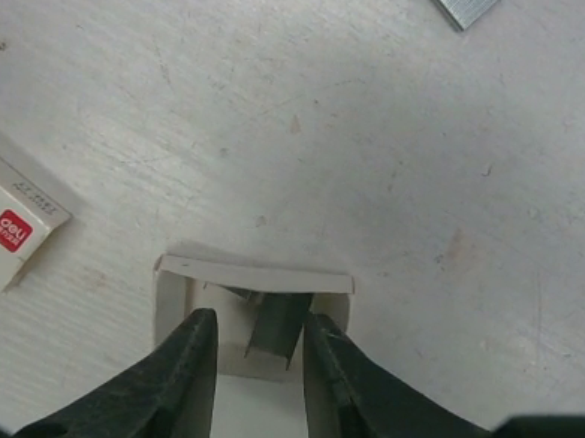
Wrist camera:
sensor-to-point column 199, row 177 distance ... 6 inches
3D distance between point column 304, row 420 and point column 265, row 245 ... 2 inches
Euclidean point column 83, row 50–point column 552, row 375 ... 6 inches
